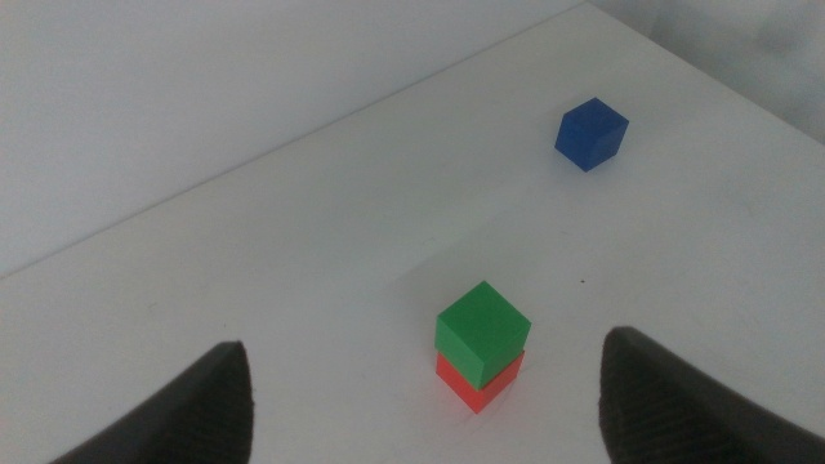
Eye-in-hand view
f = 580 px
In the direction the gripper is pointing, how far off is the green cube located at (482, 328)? 251 mm.
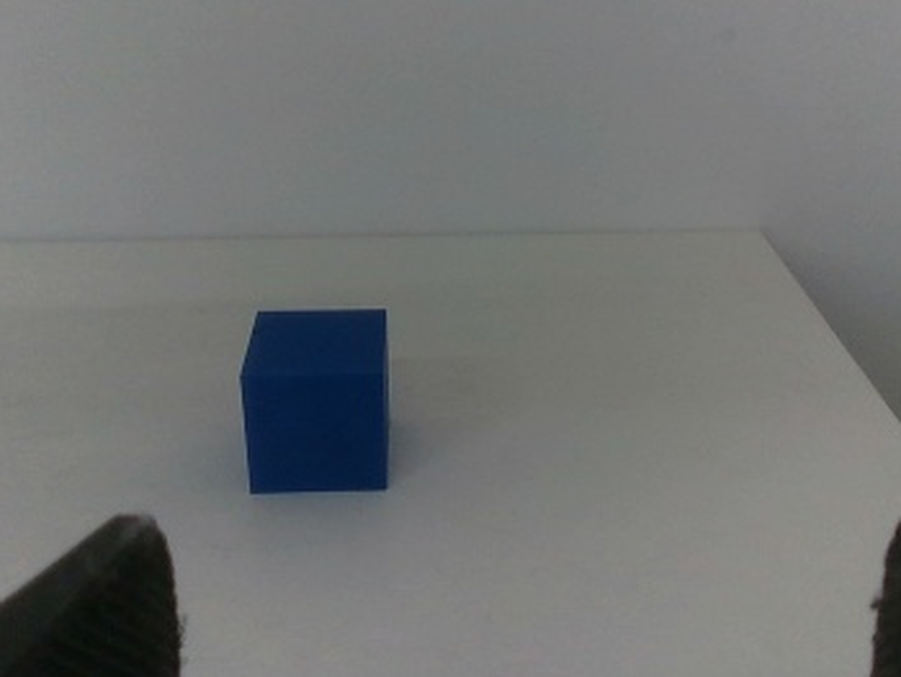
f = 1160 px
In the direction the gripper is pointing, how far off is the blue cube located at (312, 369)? 271 mm.
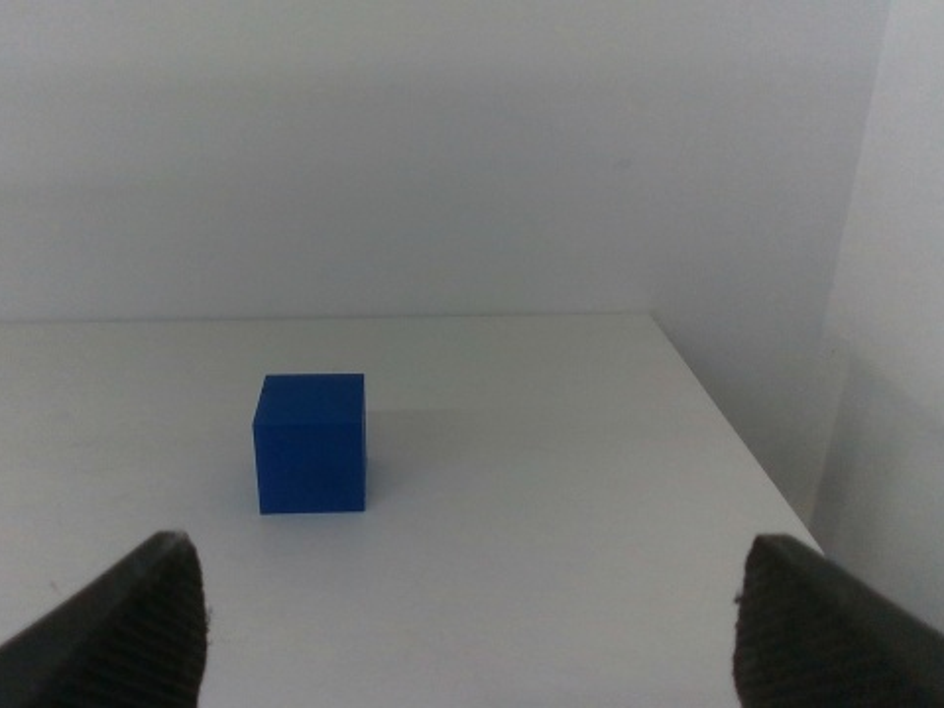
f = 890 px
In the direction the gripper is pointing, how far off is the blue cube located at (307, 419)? 271 mm.
